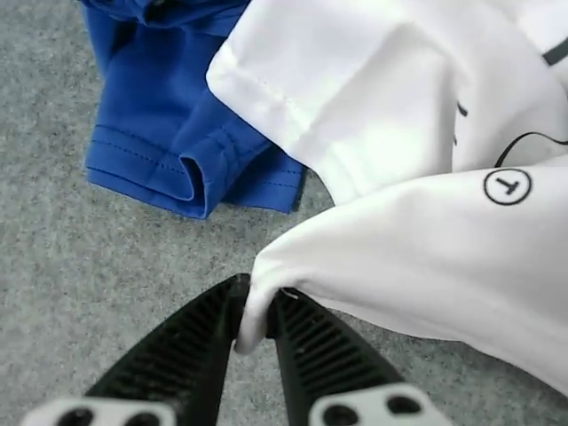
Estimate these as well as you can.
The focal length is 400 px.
| range to point (195, 160) | 16 cm |
| sensor-to-point (35, 345) distance | 22 cm |
| estimated 3D distance, point (195, 160) to point (327, 346) | 9 cm |
